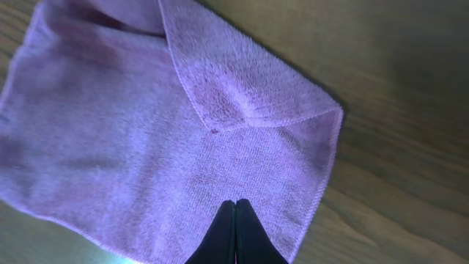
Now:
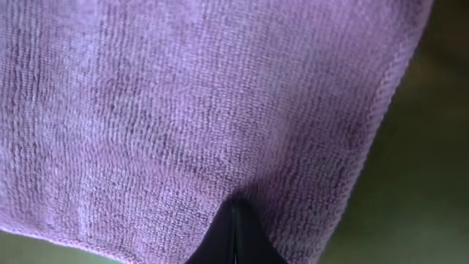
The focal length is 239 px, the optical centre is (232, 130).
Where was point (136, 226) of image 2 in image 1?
out of view
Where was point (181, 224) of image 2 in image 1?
out of view
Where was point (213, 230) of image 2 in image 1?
on the gripper
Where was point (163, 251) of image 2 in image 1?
out of view
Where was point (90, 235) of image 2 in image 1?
out of view
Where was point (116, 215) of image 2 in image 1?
out of view
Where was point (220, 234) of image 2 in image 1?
on the gripper
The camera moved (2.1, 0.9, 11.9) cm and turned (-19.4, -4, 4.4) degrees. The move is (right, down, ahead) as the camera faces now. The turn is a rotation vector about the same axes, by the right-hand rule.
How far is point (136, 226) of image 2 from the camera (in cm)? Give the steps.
Same point in image 1: out of view, so can't triangulate
Depth ~ 10.0 cm
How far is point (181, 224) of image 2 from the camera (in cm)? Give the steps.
Same point in image 1: out of view, so can't triangulate
Depth ~ 9.7 cm
